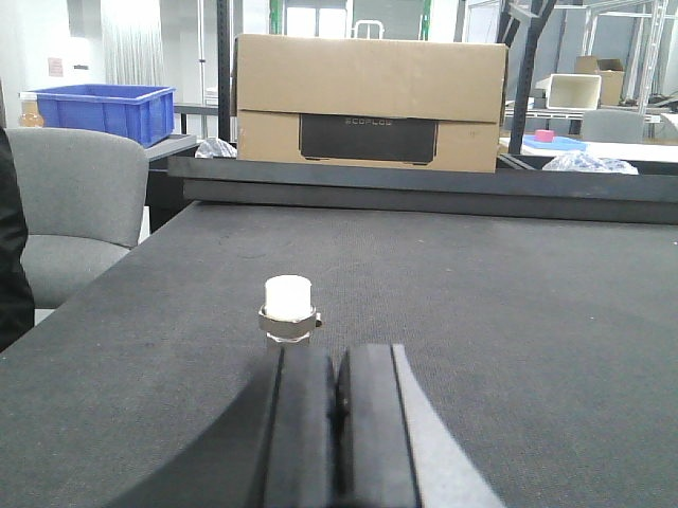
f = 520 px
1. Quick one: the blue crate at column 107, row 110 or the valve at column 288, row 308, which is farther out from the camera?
The blue crate.
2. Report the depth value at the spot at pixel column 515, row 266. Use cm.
About 66.7 cm.
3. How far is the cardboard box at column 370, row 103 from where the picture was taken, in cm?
About 88.4 cm.
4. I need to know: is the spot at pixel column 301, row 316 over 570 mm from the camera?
No.
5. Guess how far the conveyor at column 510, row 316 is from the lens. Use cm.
About 52.5 cm.
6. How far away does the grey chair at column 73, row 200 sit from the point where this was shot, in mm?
About 1128 mm.
